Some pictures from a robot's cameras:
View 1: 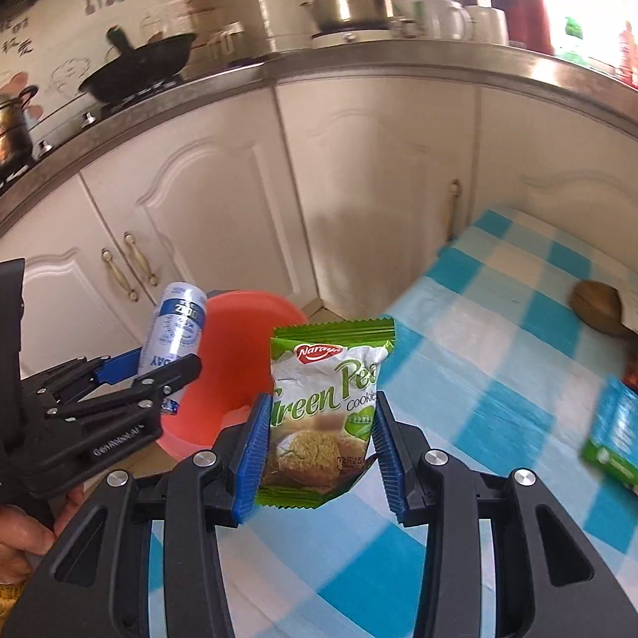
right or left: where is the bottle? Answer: Left
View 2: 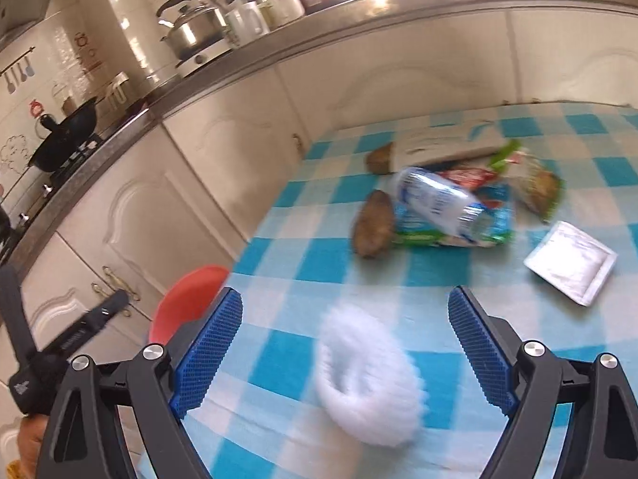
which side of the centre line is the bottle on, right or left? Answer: Right
